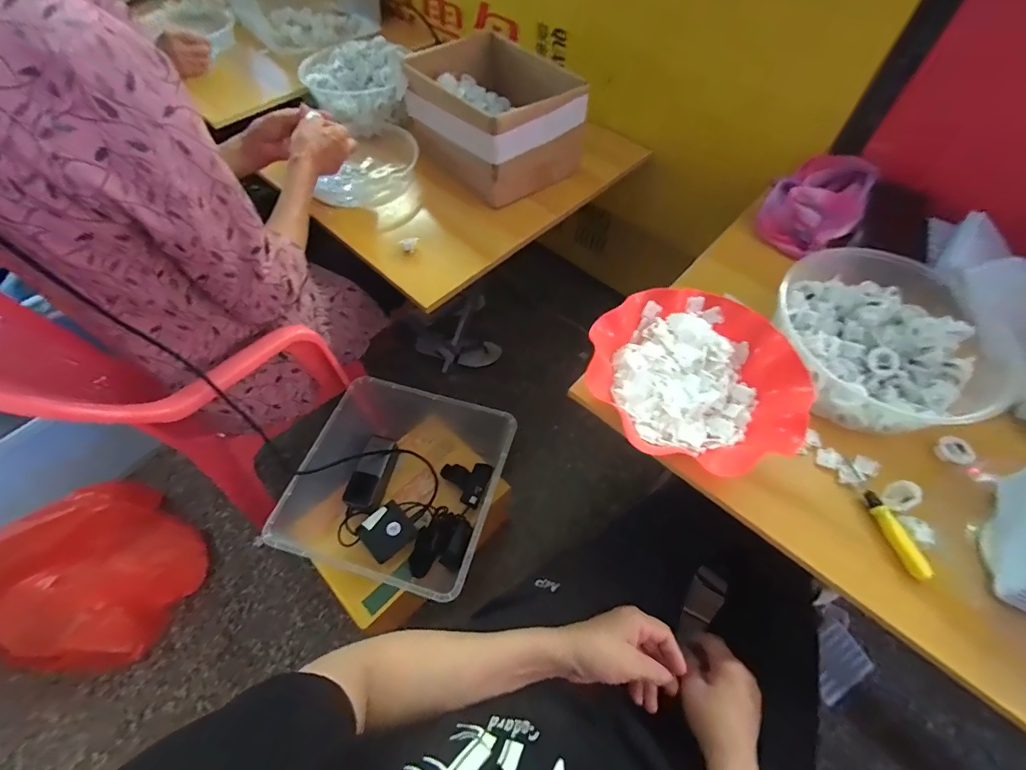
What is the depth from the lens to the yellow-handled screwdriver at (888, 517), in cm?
43.0
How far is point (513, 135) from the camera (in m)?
0.722
